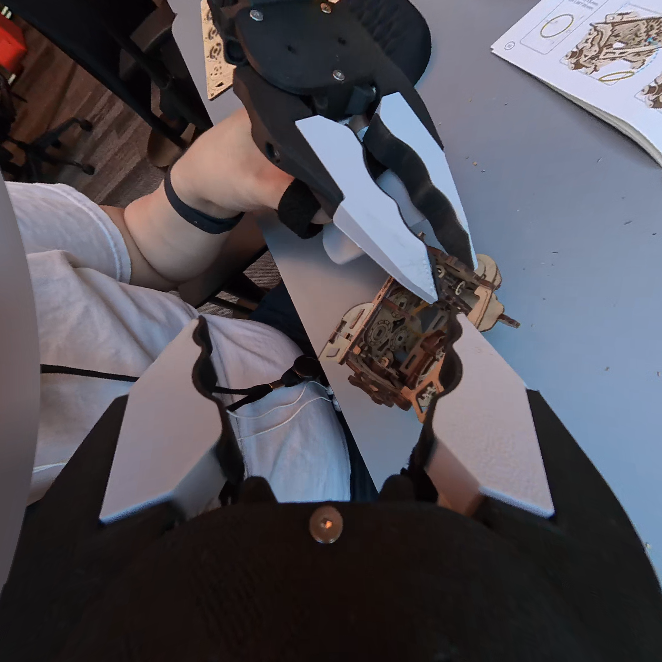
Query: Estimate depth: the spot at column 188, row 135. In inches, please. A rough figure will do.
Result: I'd say 55 in.
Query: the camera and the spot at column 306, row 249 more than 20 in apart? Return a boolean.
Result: false
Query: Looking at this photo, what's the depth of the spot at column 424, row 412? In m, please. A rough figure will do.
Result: The spot at column 424, row 412 sits about 0.14 m away.
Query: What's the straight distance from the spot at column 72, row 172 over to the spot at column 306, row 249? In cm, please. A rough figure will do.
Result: Looks like 270 cm.
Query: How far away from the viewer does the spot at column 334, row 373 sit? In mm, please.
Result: The camera is 233 mm from the spot at column 334, row 373.
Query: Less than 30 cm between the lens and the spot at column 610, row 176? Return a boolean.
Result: true
